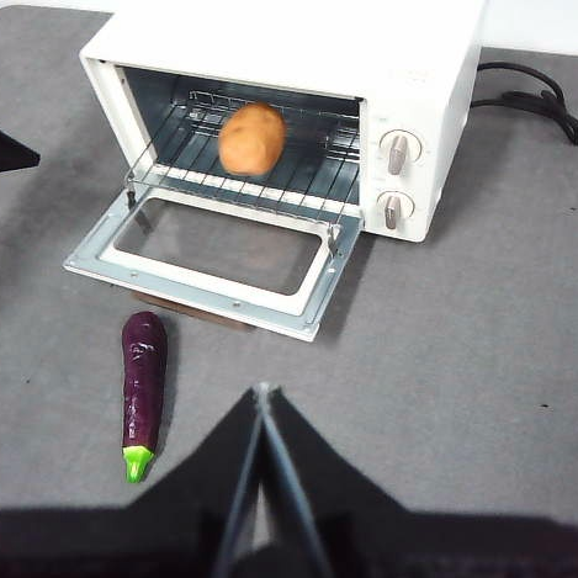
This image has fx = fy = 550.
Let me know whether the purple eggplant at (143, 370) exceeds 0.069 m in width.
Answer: No
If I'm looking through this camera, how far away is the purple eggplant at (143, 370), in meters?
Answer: 0.54 m
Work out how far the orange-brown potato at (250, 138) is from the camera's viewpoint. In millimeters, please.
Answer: 556 mm
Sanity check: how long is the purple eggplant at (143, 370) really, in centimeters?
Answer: 16 cm
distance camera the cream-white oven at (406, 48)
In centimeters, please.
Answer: 49 cm
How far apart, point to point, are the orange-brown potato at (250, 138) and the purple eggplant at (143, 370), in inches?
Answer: 10 in
